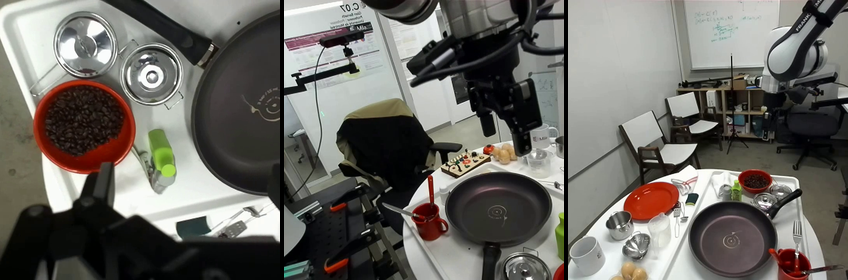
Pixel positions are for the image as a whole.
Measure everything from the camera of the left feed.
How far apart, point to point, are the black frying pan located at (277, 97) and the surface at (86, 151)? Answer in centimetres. 35.1 centimeters
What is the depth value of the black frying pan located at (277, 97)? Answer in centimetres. 50.4 centimeters
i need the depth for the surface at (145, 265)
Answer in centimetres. 8.2 centimeters
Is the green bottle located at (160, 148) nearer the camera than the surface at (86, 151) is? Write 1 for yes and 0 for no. 1
